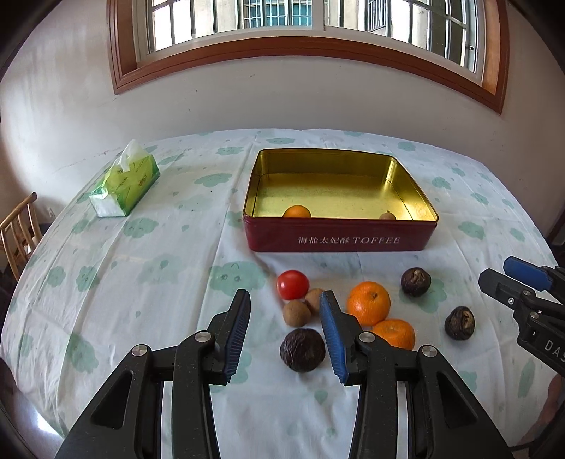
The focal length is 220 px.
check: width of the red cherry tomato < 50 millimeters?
yes
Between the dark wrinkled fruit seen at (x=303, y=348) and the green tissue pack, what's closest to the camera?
the dark wrinkled fruit
